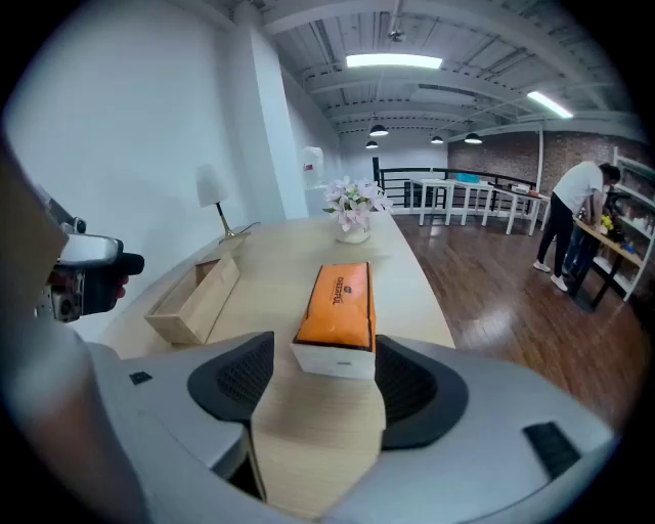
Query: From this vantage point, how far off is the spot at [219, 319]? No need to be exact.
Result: 0.3 meters.
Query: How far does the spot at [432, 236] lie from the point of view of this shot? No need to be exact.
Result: 2.0 meters.
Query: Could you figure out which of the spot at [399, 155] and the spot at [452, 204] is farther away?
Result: The spot at [399, 155].
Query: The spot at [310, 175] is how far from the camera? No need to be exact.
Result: 1.7 meters.
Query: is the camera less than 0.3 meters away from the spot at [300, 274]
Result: No.
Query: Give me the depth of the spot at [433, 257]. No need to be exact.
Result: 1.6 meters.
